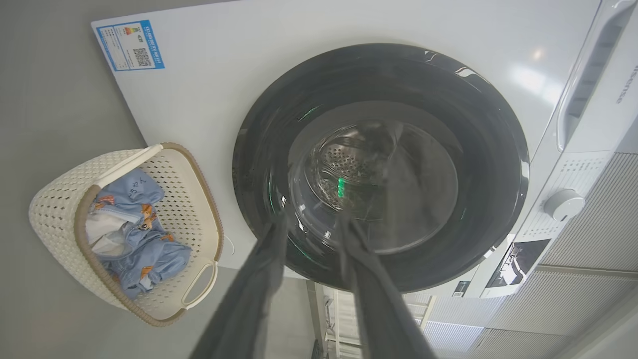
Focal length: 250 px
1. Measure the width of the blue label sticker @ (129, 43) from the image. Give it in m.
0.065 m
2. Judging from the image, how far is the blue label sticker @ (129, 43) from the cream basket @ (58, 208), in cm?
24.7 cm
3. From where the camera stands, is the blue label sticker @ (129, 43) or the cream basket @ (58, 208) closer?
The cream basket
